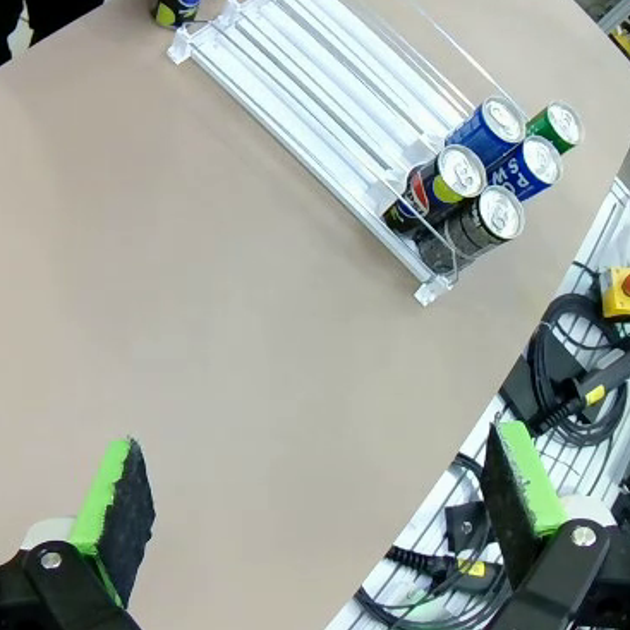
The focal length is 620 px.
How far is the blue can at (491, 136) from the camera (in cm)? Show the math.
Real span ≈ 4.7 cm
Opposite edges: (472, 117), (507, 153)
Span in pixels = sqrt((507 - 472)^2 + (153 - 117)^2) = 50 px
Distance from the camera = focal length * real span / span in pixels = 620 * 4.7 / 50 = 58.3 cm
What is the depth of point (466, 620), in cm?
65.3
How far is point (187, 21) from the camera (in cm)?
64.2
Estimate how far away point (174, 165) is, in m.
0.588
